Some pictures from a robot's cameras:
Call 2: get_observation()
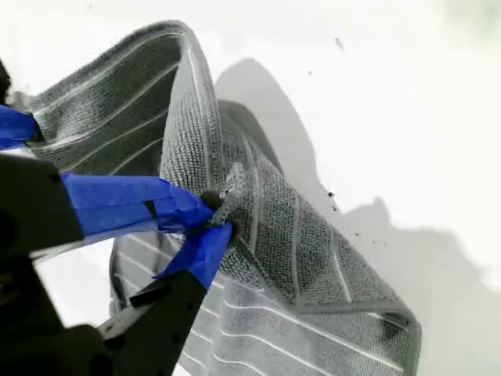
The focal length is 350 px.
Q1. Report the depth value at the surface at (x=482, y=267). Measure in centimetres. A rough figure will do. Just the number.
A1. 17

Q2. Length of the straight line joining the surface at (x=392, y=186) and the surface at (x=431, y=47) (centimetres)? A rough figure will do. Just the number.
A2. 7

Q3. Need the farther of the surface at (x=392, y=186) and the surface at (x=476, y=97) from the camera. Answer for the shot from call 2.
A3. surface at (x=392, y=186)

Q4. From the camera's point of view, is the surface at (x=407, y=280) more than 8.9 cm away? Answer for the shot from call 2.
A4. yes

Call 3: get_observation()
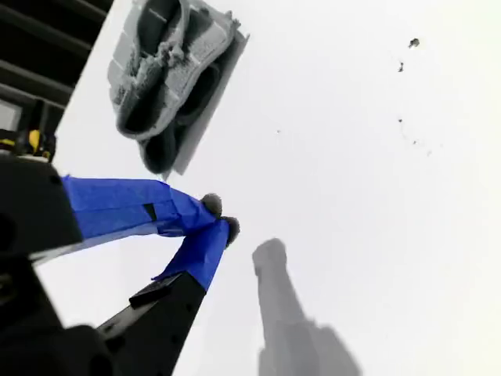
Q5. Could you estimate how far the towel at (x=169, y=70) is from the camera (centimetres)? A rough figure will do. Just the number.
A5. 22

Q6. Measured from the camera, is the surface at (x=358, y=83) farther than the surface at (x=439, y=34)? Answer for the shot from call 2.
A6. yes

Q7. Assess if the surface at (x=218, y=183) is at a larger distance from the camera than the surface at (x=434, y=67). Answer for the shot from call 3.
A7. yes

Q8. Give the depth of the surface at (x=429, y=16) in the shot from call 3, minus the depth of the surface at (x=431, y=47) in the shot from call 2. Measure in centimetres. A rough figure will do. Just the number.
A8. -4

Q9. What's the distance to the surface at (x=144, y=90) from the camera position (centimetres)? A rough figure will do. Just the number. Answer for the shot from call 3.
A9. 22

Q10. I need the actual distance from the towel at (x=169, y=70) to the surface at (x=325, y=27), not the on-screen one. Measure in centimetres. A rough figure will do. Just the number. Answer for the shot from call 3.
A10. 10

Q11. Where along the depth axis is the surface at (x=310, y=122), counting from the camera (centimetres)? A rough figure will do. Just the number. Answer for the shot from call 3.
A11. 15

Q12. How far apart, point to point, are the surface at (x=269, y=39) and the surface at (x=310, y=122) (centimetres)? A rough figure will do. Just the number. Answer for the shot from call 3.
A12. 7

